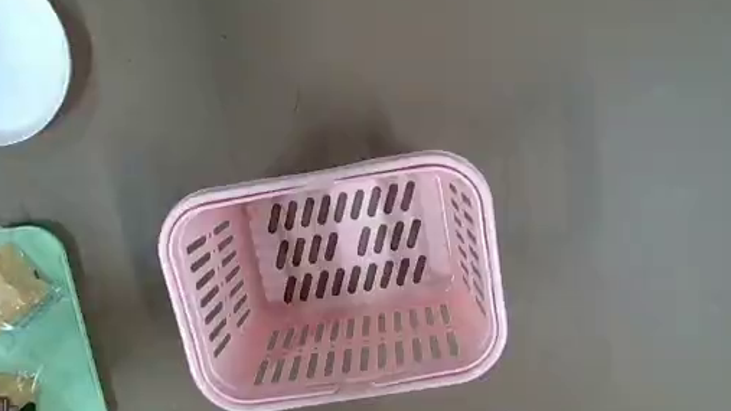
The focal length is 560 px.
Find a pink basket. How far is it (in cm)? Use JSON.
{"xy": [339, 284], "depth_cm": 62.4}
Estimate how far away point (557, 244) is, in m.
0.604
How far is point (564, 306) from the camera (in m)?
0.620
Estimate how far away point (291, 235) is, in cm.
61.2
